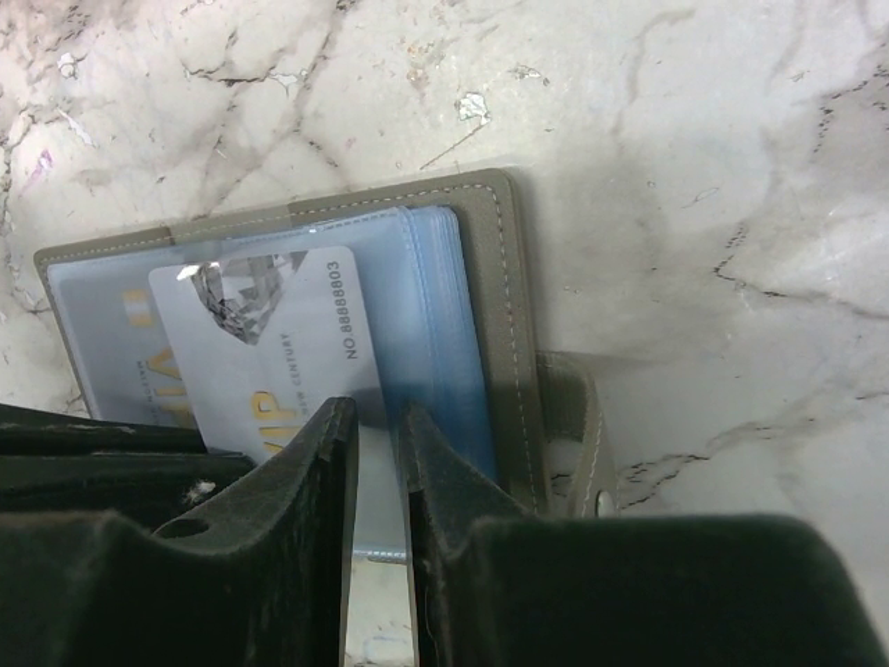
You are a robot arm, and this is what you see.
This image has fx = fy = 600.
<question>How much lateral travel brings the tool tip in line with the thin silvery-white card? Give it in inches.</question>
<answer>left by 1.2 inches</answer>
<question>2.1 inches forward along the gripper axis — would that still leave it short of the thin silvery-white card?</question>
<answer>no</answer>
